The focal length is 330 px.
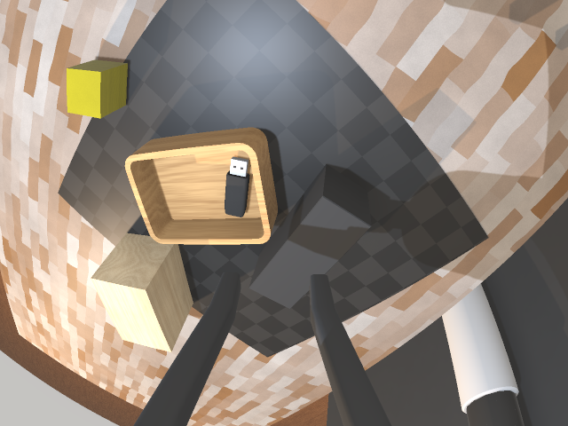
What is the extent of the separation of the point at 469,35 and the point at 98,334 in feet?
1.837

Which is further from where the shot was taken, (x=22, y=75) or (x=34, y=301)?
(x=34, y=301)

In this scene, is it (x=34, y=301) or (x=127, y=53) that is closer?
(x=127, y=53)

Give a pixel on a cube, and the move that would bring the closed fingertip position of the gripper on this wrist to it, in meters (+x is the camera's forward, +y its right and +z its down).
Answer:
(96, 88), offset (0.027, -0.123, -0.117)

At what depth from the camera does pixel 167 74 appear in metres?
0.211

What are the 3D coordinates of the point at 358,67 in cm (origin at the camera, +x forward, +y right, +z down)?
(19.0, 4.6, -9.2)

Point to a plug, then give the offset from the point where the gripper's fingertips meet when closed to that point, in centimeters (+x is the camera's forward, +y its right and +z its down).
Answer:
[237, 187], offset (7.6, -2.9, -5.3)

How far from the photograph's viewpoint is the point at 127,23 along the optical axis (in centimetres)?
19.3

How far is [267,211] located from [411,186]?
0.105 m

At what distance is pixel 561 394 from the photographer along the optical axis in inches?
11.37

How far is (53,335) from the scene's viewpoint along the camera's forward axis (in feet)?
1.567

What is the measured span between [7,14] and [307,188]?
1.061 feet

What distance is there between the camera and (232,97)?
214 millimetres

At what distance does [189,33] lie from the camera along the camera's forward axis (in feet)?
0.634

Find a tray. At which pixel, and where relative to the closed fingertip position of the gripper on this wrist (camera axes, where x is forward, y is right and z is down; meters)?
[199, 187], offset (0.093, -0.062, -0.054)

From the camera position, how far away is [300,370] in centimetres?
38.1

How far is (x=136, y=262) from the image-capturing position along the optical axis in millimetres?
263

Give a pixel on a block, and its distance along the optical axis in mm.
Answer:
(311, 237), 208 mm

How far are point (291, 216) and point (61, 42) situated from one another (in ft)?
0.782

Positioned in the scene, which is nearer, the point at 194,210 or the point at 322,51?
the point at 322,51

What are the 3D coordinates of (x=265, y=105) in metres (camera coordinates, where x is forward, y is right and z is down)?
(0.214, -0.013, -0.072)
